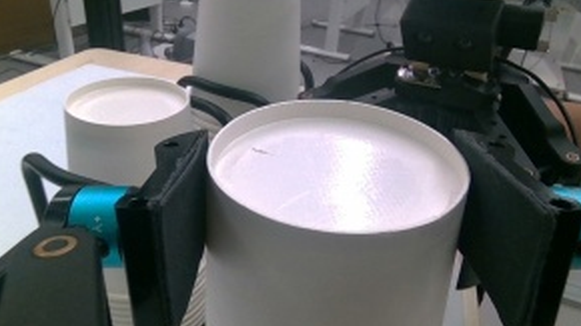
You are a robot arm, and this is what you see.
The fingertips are 164 millimetres off the table.
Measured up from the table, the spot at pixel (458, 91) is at 158 millimetres.
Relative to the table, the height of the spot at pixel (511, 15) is 195 millimetres.
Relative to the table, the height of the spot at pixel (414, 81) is 157 millimetres.
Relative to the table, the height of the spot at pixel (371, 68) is 157 millimetres.
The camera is 227 millimetres above the table.
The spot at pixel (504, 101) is 155 millimetres above the table.
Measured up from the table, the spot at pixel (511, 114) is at 151 millimetres.
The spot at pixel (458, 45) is 180 millimetres above the table.
